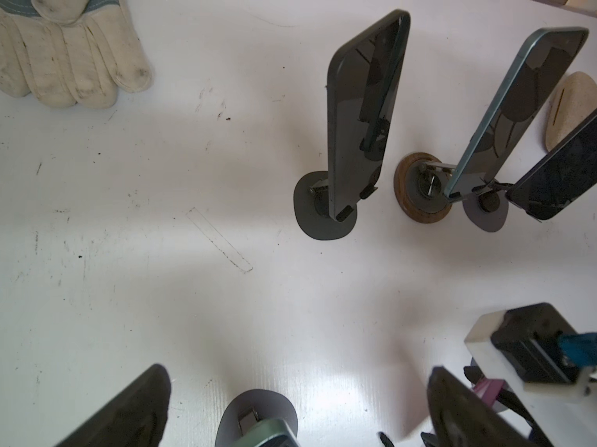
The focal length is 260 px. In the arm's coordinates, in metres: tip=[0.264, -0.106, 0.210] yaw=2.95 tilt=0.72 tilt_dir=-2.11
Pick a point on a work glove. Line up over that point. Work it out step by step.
Work glove: at (59, 61)
Where the gripper would land: (246, 321)
Offset right in the picture ≈ -0.191 m
Offset up in the picture ≈ 0.238 m
Picture right, in the arm's axes = (cos(yaw), sin(yaw)) = (cos(2.95), sin(2.95)) = (-0.982, 0.190)
Picture up, in the arm's axes = (-sin(yaw), cos(yaw)) = (-0.190, -0.982)
Move = offset right × picture right + offset up × picture up = -0.191 × (-0.982, 0.190) + 0.238 × (-0.190, -0.982) = (0.142, -0.270) m
Target = tip + move = (0.264, -0.106) + (0.142, -0.270) = (0.406, -0.376) m
Distance to move = √(0.142² + (-0.270)²) = 0.305 m
Lined up already (within 0.02 m)? 0.305 ≥ 0.02, so no
